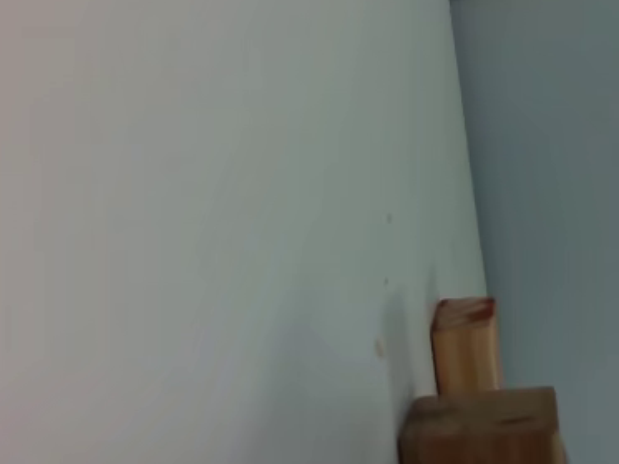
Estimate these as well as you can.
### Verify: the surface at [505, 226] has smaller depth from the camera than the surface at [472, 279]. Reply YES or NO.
NO

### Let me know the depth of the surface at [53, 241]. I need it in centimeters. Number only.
6.9

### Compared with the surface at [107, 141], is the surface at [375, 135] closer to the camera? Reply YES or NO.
NO

